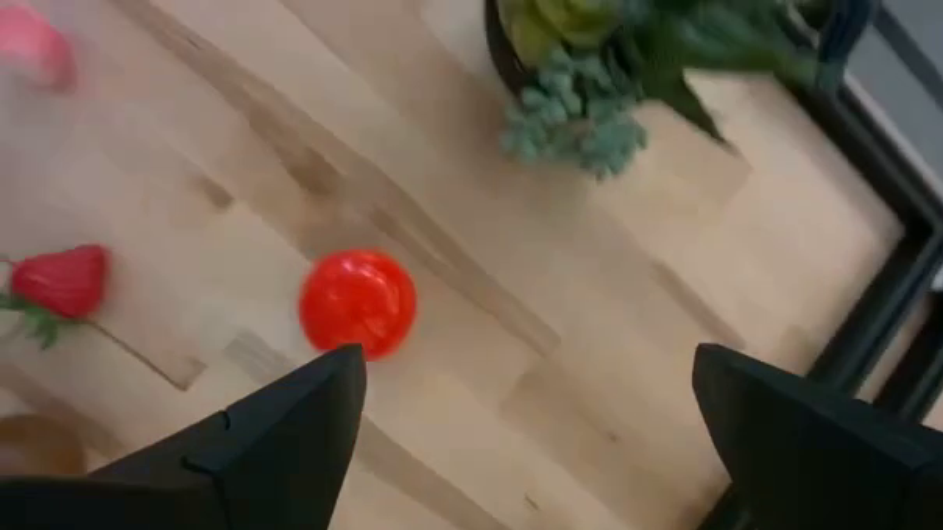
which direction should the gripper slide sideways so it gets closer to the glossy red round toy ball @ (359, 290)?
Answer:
left
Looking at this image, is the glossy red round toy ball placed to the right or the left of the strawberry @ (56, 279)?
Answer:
right
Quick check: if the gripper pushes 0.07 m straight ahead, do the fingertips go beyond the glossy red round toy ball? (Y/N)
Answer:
N
